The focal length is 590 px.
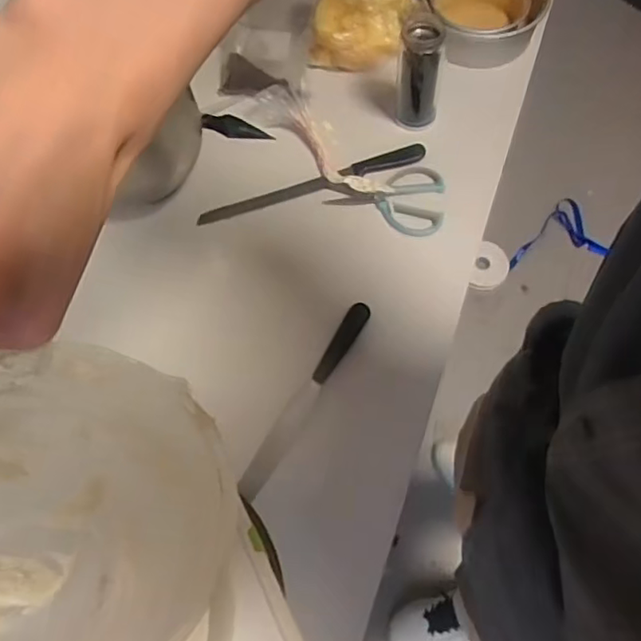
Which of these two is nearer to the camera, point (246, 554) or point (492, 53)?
point (246, 554)

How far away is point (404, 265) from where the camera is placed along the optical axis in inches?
34.59

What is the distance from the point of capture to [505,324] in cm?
166.1

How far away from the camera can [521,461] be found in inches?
19.45

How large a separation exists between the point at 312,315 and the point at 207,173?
32.3 centimetres

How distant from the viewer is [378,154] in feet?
3.127

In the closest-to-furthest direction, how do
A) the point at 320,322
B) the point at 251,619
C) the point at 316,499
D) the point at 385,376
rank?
the point at 251,619 < the point at 316,499 < the point at 385,376 < the point at 320,322

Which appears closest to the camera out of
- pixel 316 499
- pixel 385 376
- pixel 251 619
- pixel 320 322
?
pixel 251 619

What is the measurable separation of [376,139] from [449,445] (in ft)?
2.816

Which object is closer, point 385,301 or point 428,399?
point 428,399

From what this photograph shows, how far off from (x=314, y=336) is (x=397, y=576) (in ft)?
2.607

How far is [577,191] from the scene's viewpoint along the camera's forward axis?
6.129 feet

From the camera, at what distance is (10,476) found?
32.2cm

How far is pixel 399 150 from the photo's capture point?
92.3cm

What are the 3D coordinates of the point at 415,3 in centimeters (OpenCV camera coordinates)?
(17.0, -56.3, 99.8)

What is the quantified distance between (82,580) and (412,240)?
2.187 feet

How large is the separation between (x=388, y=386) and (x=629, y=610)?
1.670 feet

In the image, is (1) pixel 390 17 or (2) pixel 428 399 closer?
(2) pixel 428 399

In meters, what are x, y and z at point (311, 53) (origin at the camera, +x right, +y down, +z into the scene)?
(-0.016, -0.475, 1.011)

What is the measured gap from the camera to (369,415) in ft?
2.611

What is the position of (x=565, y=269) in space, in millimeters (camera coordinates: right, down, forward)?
(735, -154, 1747)

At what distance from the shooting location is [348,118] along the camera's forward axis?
97.8cm

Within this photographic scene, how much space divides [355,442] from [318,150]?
0.464 meters
